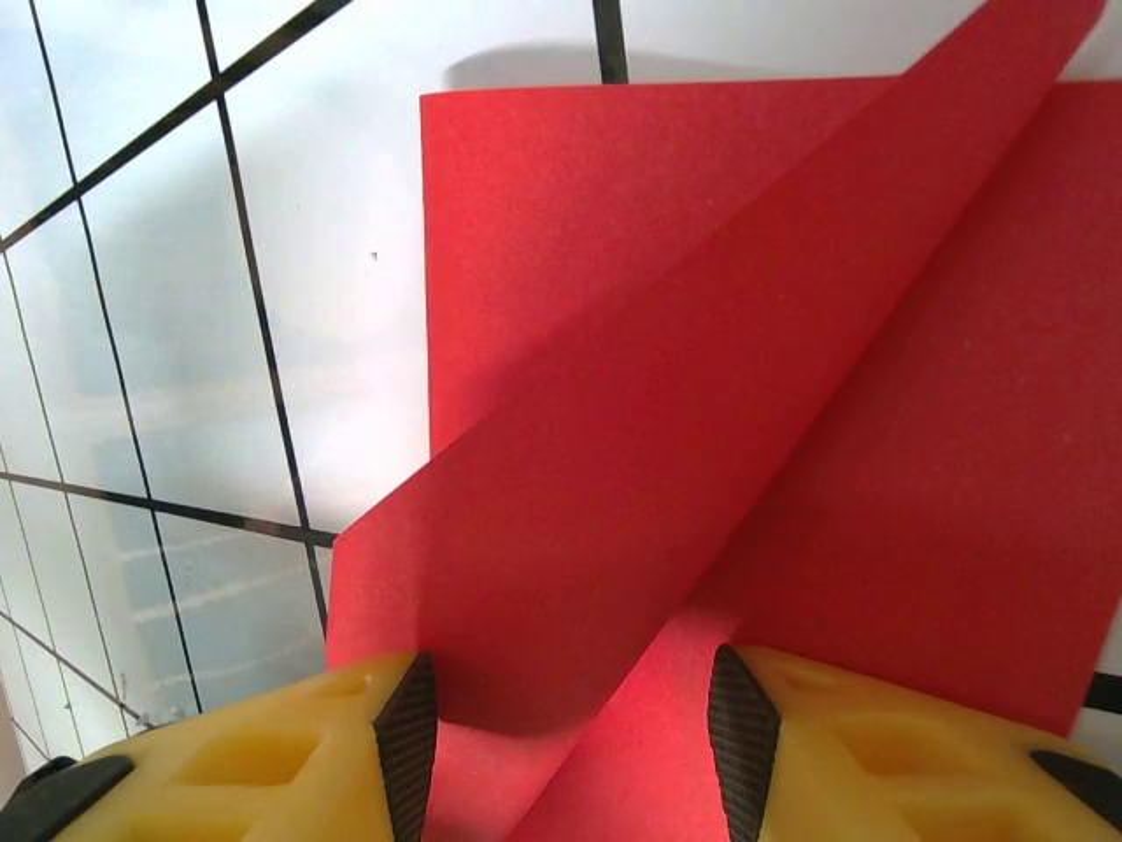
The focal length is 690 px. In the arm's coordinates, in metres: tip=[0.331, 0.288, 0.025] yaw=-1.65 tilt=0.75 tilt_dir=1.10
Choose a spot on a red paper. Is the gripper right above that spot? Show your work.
Red paper: pixel (653, 393)
Spot straight below the gripper: (575, 684)
Error right in the picture ≈ 0.011 m
Error up in the picture ≈ 0.040 m
Picture right, in the arm's axes = (cos(yaw), sin(yaw)) = (cos(-1.65), sin(-1.65)) = (-0.079, -0.997)
Picture up, in the arm's axes = (-sin(yaw), cos(yaw)) = (0.997, -0.079)
Move = error right × picture right + error up × picture up = 0.011 × (-0.079, -0.997) + 0.040 × (0.997, -0.079) = (0.039, -0.014) m
Target = tip + move = (0.331, 0.288) + (0.039, -0.014) = (0.370, 0.274) m
Length of the move = √(0.039² + (-0.014)²) = 0.041 m
Lined up (within 0.02 m)? 0.041 ≥ 0.02, so no
